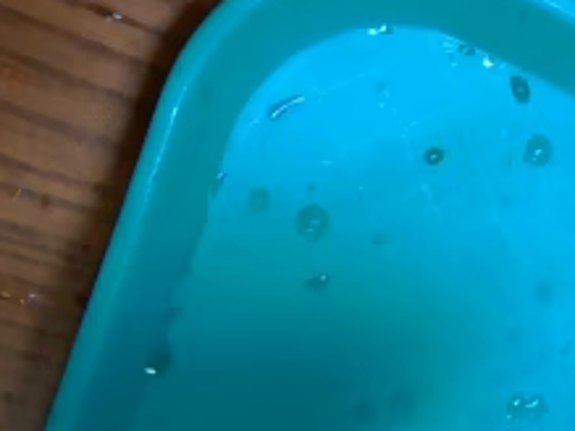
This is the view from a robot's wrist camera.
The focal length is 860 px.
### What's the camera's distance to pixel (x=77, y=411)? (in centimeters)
16.6

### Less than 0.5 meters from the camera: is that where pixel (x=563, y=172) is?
yes

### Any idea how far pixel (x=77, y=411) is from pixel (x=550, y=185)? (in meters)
0.105

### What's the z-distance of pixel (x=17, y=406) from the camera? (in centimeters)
17.6

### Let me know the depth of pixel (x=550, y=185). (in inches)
7.2

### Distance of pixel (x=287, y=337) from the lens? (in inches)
7.0

